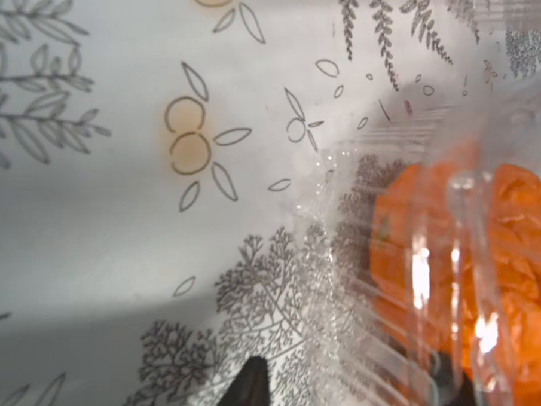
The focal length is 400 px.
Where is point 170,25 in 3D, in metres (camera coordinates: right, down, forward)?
(-0.020, -0.035, 0.086)

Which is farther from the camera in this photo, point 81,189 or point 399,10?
point 399,10

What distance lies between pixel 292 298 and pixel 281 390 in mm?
25

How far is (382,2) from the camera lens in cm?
12.5

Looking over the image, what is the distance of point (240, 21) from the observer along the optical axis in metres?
0.095

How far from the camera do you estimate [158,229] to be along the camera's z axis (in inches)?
3.68

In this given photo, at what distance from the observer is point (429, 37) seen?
0.476ft

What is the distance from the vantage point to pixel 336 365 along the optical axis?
0.432 feet

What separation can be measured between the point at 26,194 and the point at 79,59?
24 millimetres

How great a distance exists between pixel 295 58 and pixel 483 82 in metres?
0.127

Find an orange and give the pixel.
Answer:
(478,259)

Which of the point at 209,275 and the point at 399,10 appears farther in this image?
the point at 399,10

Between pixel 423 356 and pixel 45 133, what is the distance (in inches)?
3.41

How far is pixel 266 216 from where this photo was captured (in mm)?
111

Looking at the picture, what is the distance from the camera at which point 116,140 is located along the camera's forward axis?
0.085 metres

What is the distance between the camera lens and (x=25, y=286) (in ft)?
0.266

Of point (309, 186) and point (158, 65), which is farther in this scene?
point (309, 186)

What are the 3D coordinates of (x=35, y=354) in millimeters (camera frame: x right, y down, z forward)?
(-40, 24, 85)
